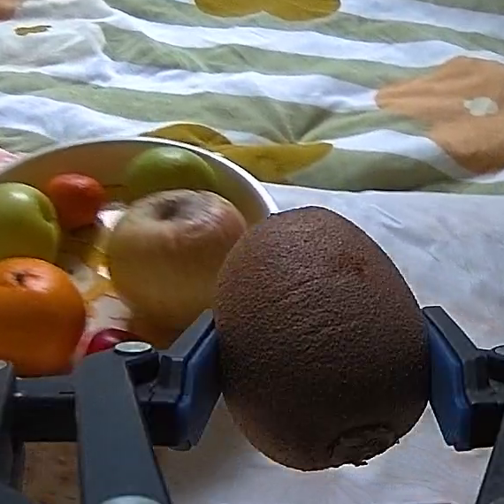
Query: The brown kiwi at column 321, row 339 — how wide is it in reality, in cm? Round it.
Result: 4 centimeters
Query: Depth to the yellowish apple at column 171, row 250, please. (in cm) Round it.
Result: 30 centimeters
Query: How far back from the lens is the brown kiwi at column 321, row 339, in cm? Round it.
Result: 12 centimeters
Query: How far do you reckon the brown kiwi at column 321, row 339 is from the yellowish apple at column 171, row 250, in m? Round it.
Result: 0.19 meters
